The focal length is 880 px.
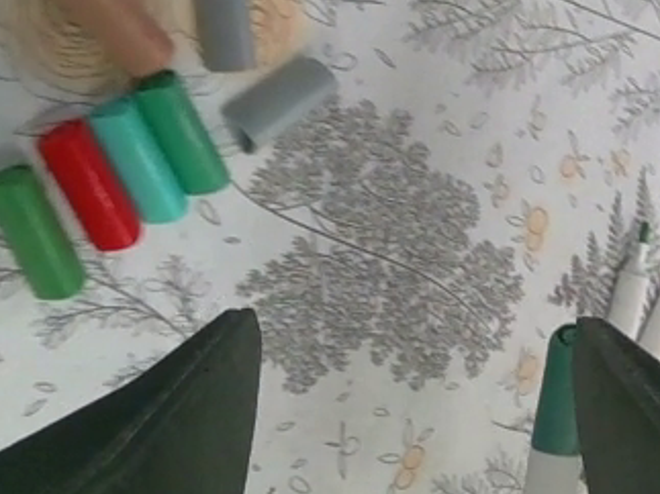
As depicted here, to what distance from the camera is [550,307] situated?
1.103 feet

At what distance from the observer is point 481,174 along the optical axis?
0.958 feet

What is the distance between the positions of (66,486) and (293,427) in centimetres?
19.6

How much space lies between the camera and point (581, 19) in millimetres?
301

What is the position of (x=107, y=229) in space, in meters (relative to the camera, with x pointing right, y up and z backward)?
(-0.051, 0.004, -0.211)

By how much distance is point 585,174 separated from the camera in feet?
1.072

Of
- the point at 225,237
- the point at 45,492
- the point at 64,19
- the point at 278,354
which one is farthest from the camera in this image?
the point at 278,354

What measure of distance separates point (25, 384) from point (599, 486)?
0.148 metres

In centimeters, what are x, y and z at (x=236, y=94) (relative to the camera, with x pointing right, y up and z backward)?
(-2.3, 3.9, -23.0)

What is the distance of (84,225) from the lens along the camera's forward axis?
0.695 feet

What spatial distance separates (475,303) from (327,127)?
94 mm

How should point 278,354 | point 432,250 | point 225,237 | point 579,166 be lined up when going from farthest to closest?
point 579,166, point 432,250, point 278,354, point 225,237

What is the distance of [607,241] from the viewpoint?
0.347m

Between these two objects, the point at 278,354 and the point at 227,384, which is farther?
the point at 278,354

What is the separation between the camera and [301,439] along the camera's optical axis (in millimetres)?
277

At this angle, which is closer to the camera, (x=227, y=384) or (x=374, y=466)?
(x=227, y=384)

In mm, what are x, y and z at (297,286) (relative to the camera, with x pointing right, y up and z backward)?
(-9, -11, -260)

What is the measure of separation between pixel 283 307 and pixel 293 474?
5.8 cm

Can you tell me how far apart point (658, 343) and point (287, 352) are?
0.194m

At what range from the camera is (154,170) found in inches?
8.35

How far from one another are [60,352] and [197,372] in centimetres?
11.9

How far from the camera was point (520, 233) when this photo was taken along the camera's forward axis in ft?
1.026
